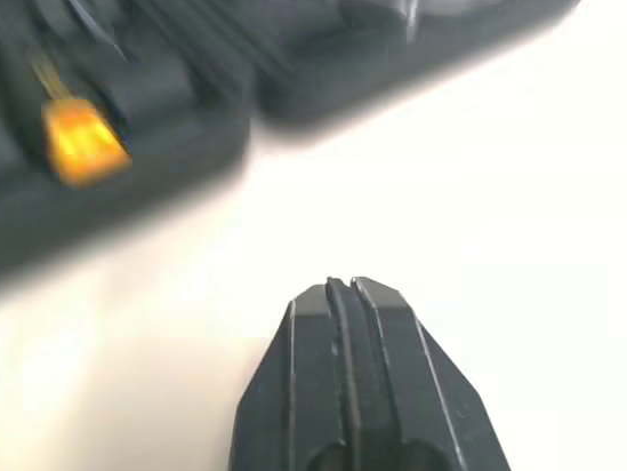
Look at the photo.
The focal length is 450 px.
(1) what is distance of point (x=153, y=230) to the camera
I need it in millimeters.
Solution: 142 mm
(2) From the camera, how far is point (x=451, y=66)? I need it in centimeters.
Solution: 19.0 cm
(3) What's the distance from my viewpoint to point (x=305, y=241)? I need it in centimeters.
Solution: 14.3 cm
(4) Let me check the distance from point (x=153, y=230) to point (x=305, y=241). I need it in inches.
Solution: 1.9 in
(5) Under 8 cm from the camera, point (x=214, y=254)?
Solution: No
